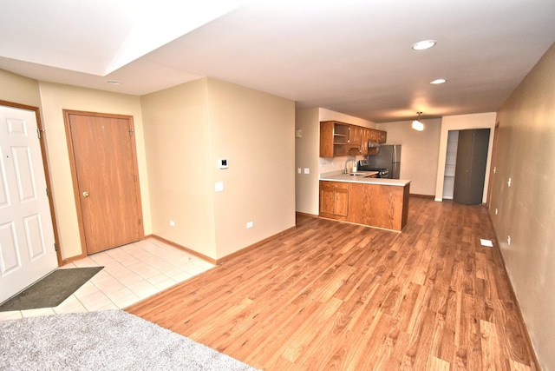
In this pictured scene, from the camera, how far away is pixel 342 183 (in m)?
5.13

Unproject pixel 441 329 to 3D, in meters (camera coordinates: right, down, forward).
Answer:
(1.41, 1.24, 2.04)

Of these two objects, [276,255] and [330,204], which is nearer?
[276,255]

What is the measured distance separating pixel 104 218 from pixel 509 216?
581 cm

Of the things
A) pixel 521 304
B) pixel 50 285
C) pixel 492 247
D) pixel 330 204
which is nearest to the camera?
pixel 521 304

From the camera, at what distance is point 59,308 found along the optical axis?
240 cm

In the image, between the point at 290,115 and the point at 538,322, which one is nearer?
the point at 538,322

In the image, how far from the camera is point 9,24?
1.95m

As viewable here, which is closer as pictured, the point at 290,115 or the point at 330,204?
the point at 290,115

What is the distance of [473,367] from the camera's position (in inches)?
66.5

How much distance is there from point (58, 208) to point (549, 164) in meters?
5.36

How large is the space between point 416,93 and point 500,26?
2249 mm

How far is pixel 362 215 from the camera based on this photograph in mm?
4910

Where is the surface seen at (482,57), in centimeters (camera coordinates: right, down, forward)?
(205, -127, 238)

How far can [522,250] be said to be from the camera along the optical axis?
238 cm

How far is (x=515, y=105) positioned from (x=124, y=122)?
601 cm

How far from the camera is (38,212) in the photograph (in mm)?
2980

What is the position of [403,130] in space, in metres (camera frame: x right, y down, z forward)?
(4.14, -1.79, 7.81)

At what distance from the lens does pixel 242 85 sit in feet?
11.0

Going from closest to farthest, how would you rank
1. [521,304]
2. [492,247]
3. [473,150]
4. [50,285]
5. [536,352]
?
[536,352] → [521,304] → [50,285] → [492,247] → [473,150]

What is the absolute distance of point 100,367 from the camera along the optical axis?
1.71m

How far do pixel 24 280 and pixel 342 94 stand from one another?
16.1 feet

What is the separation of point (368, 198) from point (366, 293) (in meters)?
2.55
